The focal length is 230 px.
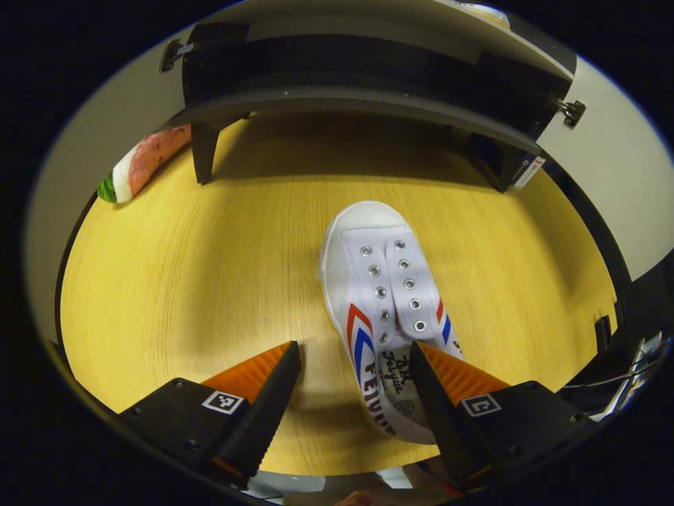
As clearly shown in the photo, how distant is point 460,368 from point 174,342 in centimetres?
21.8

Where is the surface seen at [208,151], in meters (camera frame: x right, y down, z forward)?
(-0.152, -0.133, 0.207)

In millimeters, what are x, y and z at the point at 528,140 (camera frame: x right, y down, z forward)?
(232, -163, 167)

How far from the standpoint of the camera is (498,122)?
0.168 metres

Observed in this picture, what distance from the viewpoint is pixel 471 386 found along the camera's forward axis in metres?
0.077

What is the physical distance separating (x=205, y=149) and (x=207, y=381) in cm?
25.4

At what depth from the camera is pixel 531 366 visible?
13.8 centimetres

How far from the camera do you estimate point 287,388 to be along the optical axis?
0.111 meters

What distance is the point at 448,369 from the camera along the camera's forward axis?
0.317 feet

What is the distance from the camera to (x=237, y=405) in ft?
0.213

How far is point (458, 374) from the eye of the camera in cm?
9.0

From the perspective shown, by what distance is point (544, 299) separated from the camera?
7.19 inches

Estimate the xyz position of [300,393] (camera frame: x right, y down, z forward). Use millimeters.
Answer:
(-30, 118, 135)

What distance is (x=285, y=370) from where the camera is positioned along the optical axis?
0.113 meters
